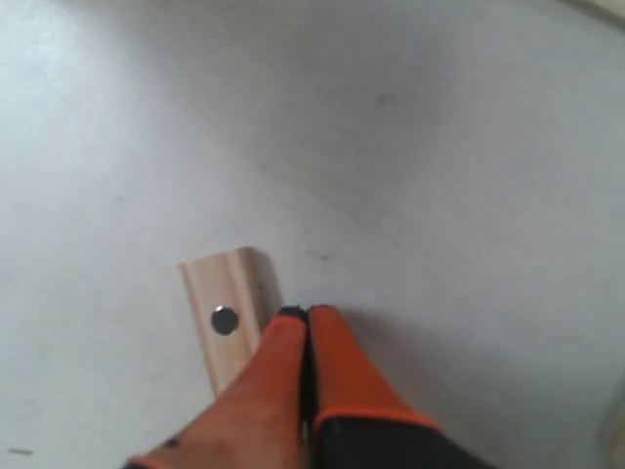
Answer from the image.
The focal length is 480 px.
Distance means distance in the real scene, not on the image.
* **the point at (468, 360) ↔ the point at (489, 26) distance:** 3 in
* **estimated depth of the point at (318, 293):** 5 in
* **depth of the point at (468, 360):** 5 in
